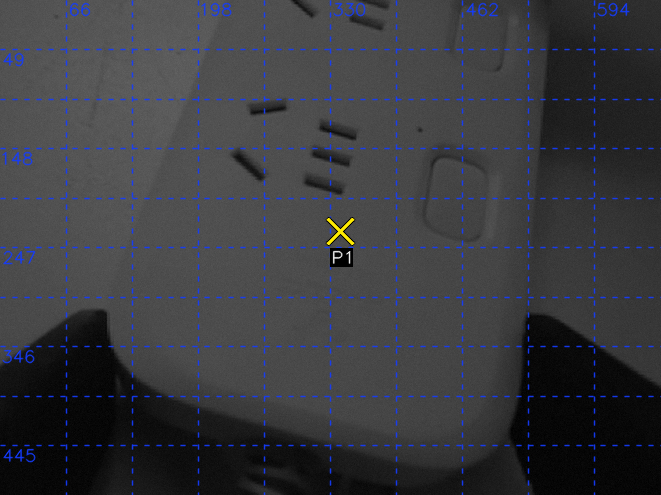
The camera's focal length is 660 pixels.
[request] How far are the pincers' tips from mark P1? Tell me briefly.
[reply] Estimated at 30 millimeters.
